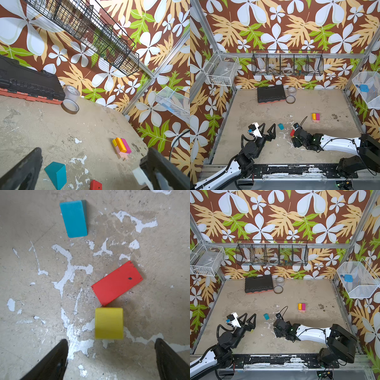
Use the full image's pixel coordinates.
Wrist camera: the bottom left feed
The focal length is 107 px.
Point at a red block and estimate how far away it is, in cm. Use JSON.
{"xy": [117, 283], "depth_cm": 13.3}
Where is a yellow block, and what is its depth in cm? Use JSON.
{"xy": [109, 323], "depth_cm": 11.4}
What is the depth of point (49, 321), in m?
0.144
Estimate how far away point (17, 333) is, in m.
0.144
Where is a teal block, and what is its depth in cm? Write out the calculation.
Pixel: (74, 218)
Opposite edges: (63, 220), (86, 217)
Span in pixels = √((86 − 63)² + (220 − 217)²) = 23 px
True span ≈ 3.2 cm
Distance from the camera = focal length × true span / span in pixels = 107 × 3.2 / 23 = 14.9 cm
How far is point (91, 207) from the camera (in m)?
0.167
